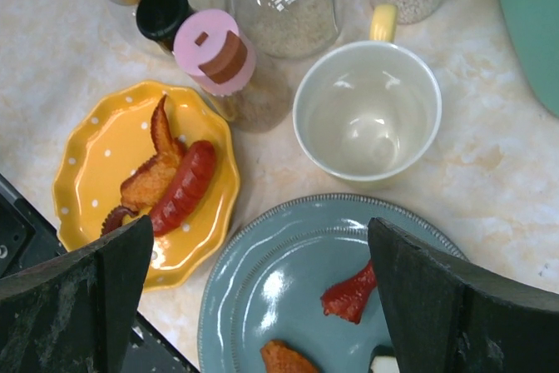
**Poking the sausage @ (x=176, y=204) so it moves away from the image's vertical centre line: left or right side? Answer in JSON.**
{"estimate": "right"}

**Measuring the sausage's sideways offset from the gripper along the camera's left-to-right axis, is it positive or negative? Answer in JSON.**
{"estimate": "negative"}

